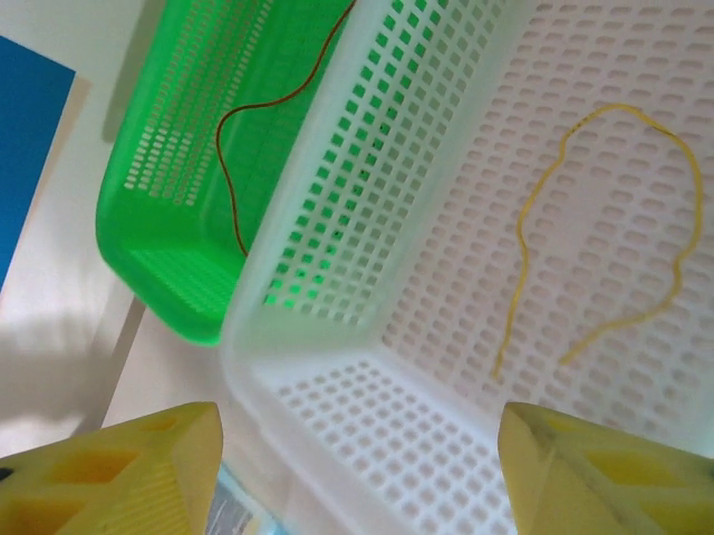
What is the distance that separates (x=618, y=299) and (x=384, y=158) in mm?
156

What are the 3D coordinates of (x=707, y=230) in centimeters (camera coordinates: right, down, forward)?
(17.4, -1.8, 21.4)

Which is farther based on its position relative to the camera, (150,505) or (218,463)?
(218,463)

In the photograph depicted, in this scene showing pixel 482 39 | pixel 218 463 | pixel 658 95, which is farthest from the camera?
pixel 482 39

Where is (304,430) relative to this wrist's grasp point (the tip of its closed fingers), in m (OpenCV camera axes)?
(-0.027, 0.050, 0.129)

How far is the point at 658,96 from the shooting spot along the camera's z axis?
0.772 feet

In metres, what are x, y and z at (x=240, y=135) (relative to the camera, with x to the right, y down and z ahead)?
(-0.119, -0.138, 0.456)

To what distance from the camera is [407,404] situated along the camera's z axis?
272 millimetres

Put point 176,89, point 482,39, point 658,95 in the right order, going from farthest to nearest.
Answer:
point 176,89, point 482,39, point 658,95

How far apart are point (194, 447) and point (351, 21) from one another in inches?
9.34

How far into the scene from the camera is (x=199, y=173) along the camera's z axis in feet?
1.513

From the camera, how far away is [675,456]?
6.9 cm

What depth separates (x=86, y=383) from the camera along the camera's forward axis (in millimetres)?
568

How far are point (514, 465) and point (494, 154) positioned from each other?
23.7 centimetres

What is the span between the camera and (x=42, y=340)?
1.671 ft

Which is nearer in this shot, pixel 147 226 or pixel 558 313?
pixel 558 313

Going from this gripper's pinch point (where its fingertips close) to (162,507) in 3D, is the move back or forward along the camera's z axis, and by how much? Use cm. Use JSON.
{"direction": "back", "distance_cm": 2.5}

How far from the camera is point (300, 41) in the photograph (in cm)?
42.7

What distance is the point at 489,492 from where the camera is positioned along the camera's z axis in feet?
0.711

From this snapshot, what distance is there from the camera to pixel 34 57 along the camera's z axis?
0.411 meters

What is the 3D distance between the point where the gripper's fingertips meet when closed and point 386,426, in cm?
16.2

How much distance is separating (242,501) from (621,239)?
13.60 inches

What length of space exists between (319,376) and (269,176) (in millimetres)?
222

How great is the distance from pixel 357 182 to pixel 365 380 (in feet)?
0.416

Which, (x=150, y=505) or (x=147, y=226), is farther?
(x=147, y=226)

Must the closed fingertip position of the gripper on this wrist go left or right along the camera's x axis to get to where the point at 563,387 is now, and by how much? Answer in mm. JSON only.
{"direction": "right", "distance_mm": 114}

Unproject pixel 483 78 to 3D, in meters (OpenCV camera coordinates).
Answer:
(0.087, -0.127, 0.293)
